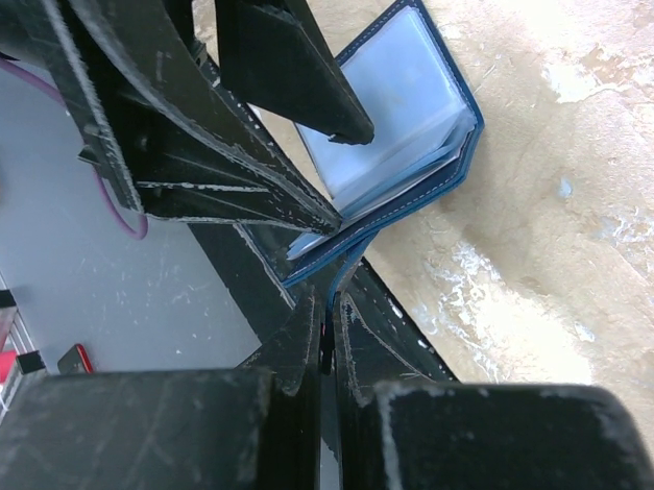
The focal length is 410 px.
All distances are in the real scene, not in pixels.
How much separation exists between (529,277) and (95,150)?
0.195 m

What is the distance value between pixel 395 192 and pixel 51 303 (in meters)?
0.534

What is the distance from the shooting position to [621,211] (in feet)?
0.583

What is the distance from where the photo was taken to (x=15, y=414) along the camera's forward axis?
3.2 cm

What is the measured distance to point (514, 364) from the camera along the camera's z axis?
8.38 inches

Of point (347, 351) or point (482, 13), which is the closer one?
point (347, 351)

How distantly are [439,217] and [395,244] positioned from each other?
31 millimetres

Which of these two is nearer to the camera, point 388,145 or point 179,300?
point 388,145

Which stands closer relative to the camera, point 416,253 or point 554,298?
point 554,298

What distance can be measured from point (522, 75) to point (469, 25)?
37 mm

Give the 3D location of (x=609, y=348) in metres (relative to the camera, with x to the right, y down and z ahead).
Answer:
(0.132, 0.049, 0.187)

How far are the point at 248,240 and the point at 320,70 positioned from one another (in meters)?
0.160

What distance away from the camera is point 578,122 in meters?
0.183

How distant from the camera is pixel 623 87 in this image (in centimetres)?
17.2

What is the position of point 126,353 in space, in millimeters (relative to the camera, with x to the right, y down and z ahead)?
(-211, 115, 429)

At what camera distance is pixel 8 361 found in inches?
24.81

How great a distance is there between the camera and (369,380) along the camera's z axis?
7.3 centimetres

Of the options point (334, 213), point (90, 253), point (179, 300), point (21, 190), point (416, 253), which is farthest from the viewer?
point (21, 190)

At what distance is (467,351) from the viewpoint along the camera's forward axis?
0.744 ft

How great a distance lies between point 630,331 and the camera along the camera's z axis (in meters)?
0.182

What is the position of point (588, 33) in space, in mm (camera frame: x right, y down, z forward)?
(114, -92, 176)

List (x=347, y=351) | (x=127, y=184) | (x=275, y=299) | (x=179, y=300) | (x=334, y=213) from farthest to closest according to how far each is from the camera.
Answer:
(x=179, y=300)
(x=275, y=299)
(x=334, y=213)
(x=127, y=184)
(x=347, y=351)
